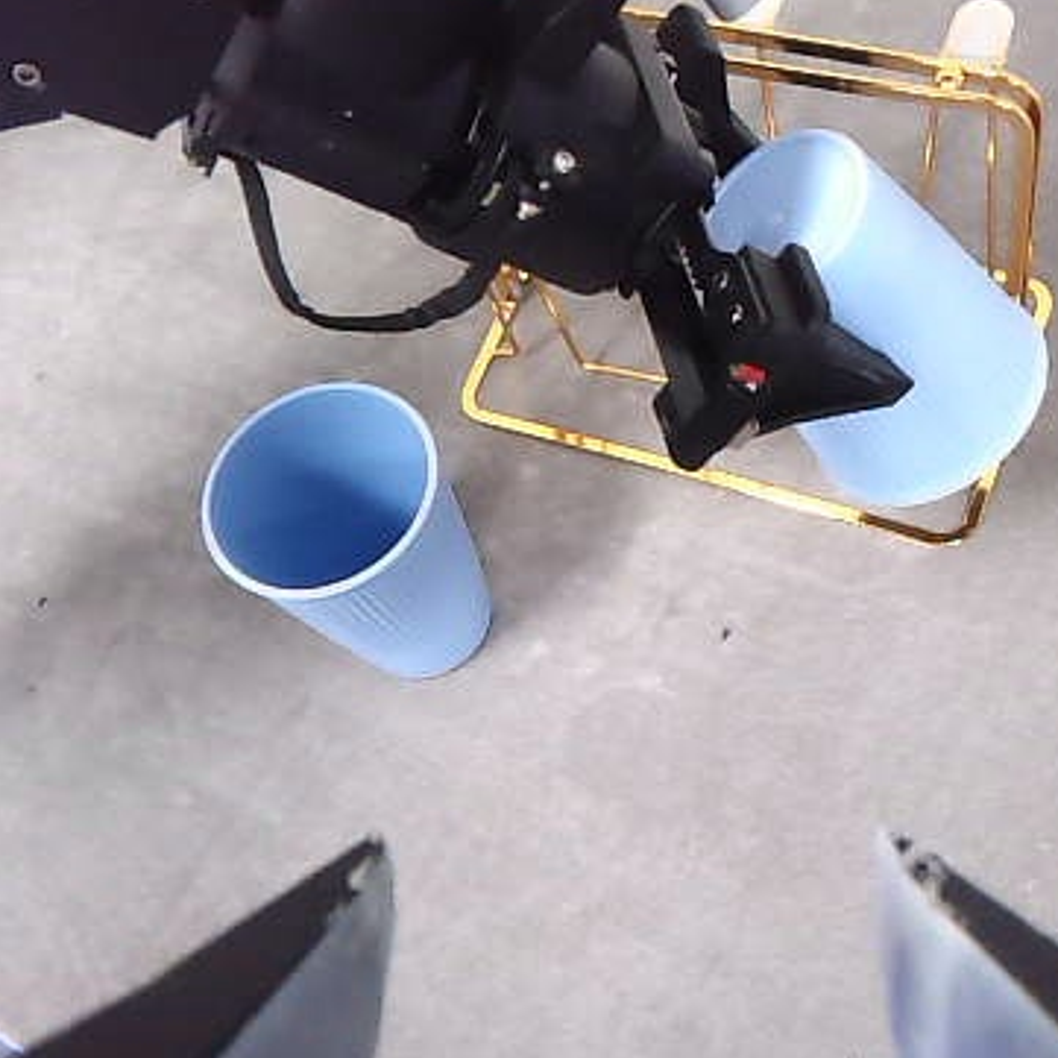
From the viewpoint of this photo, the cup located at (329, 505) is 50.3 cm away.
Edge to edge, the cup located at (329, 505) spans 10.6 cm.
